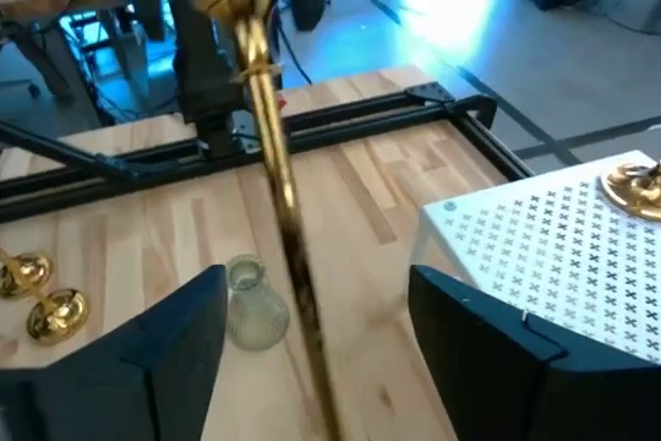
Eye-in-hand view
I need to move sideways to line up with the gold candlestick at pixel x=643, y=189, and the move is 11 in to the right.
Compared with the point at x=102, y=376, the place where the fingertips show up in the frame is higher.
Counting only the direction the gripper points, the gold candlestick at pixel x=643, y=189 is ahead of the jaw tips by 8 in.
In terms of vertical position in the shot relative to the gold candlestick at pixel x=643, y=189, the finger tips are further down.
